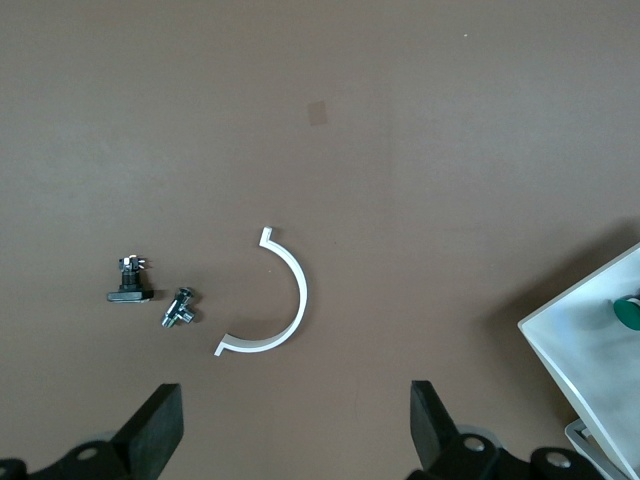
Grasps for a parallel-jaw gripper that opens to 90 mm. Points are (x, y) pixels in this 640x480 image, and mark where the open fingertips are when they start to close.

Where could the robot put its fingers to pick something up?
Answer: [[113, 283], [150, 281]]

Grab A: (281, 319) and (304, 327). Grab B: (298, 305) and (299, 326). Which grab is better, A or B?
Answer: A

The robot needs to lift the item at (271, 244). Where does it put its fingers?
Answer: [[289, 312], [308, 320]]

